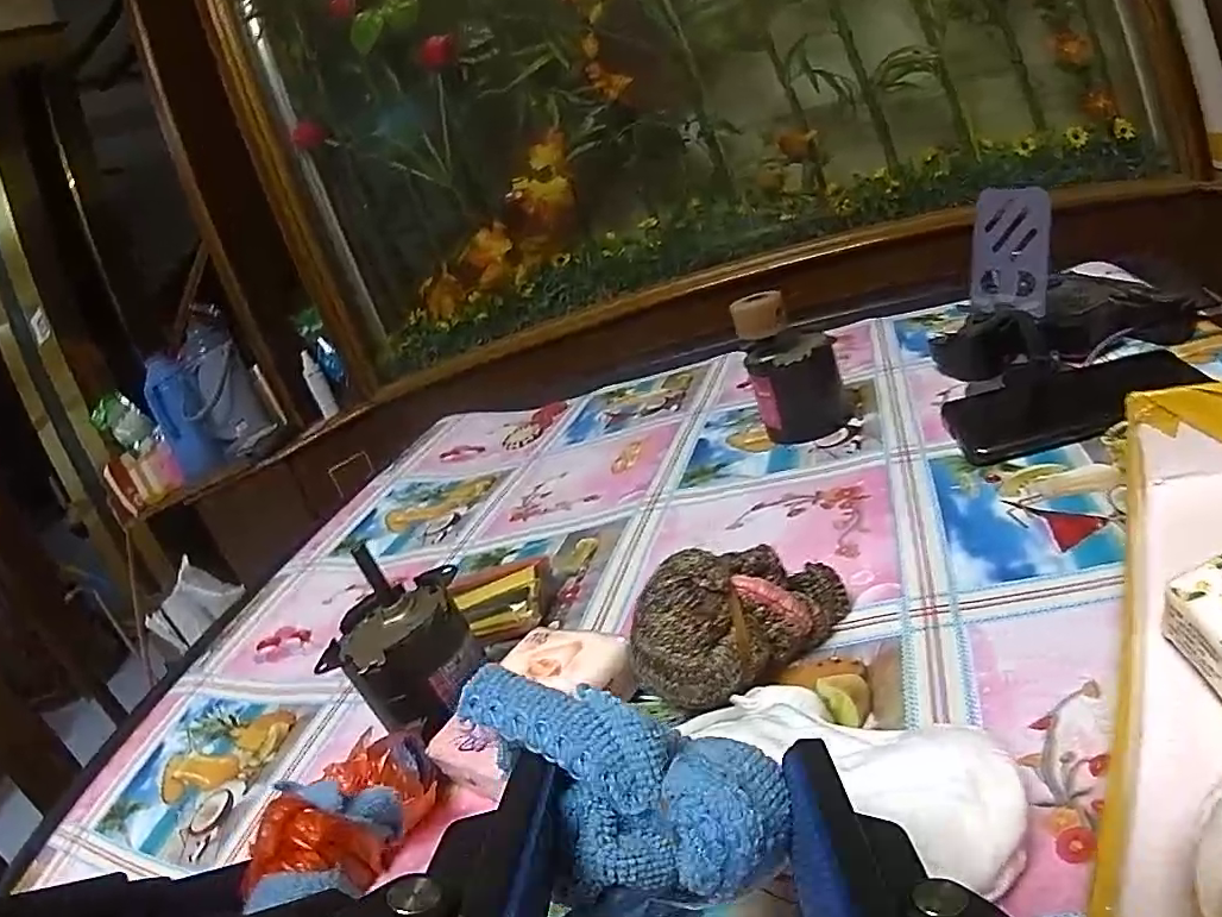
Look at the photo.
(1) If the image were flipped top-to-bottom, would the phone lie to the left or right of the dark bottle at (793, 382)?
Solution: right
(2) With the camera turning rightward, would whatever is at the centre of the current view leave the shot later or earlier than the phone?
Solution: earlier
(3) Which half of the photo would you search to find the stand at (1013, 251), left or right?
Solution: right
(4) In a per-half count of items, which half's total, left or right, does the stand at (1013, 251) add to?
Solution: right
